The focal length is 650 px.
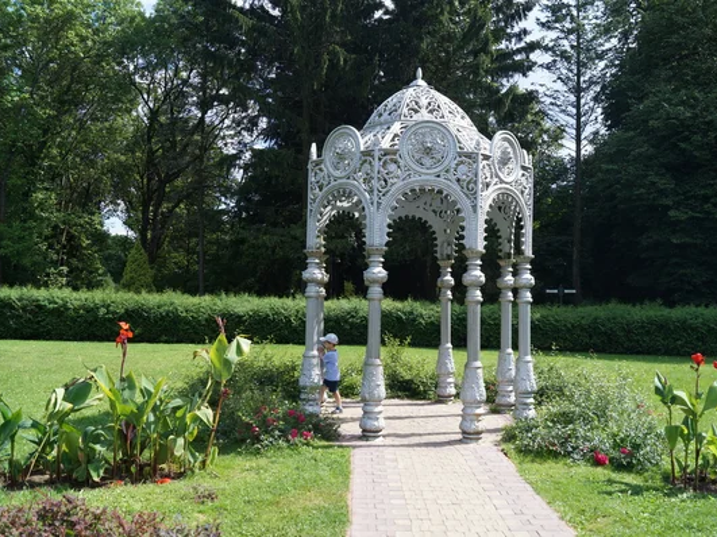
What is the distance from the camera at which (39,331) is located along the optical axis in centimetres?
2270

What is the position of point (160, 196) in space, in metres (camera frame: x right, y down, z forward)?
(-10.68, -3.89, 35.06)

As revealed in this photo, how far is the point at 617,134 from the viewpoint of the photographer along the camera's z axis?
1071 inches

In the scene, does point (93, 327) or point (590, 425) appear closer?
point (590, 425)

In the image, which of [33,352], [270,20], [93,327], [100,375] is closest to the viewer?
[100,375]

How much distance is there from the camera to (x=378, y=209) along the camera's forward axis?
854 cm

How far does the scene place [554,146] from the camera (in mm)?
35023

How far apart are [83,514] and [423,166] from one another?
5837 mm

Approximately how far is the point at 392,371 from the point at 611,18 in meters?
25.8

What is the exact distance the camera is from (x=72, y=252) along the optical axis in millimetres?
35476

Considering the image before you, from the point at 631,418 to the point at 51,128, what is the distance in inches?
1234

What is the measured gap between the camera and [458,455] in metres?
7.49

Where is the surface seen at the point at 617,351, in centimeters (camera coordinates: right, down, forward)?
(873, 279, 2158)

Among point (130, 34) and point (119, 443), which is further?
point (130, 34)

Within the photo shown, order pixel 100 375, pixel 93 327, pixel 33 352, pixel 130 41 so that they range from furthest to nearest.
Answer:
pixel 130 41 > pixel 93 327 > pixel 33 352 > pixel 100 375

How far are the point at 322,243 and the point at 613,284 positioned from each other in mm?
25960

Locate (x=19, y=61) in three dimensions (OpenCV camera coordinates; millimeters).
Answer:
(-16109, -9858, 31112)

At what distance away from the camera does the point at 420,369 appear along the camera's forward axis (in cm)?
1208

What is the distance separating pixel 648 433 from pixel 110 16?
3418 centimetres

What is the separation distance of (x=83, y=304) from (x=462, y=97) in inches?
641

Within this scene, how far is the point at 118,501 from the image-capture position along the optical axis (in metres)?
5.49

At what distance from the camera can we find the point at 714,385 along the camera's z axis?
588 cm

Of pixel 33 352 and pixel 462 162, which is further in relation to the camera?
pixel 33 352
